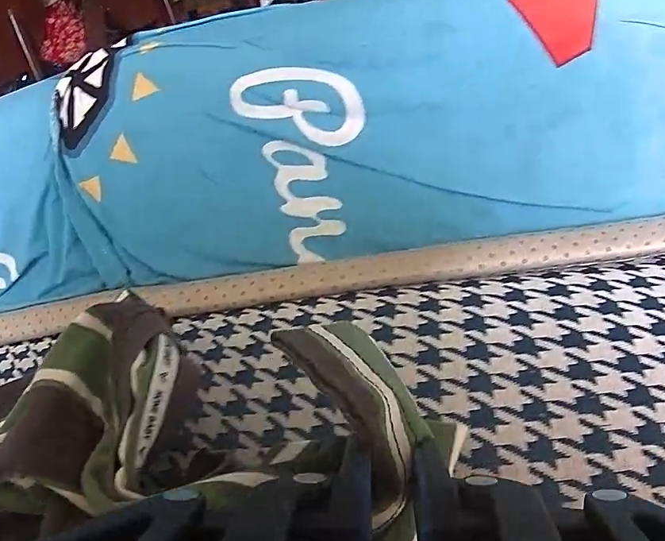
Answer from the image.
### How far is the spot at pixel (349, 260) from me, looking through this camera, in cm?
37.5 centimetres

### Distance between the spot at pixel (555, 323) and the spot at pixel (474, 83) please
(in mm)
156 millimetres

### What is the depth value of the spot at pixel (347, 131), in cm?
36.6 centimetres

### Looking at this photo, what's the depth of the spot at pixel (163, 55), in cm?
38.1 centimetres

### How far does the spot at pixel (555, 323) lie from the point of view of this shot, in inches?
11.6 inches

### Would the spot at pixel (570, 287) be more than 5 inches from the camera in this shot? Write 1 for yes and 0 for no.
1

